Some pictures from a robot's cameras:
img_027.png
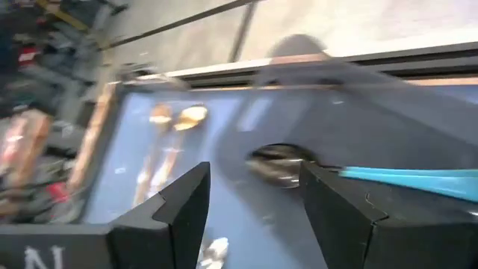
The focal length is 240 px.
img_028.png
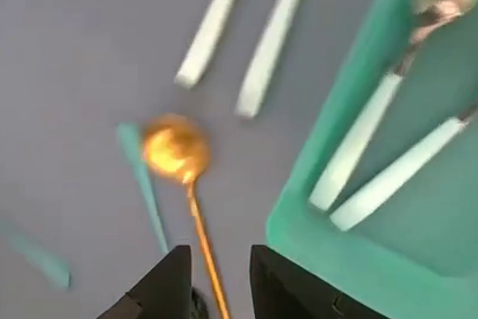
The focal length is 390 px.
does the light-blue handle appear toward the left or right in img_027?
Right.
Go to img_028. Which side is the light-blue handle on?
Left.
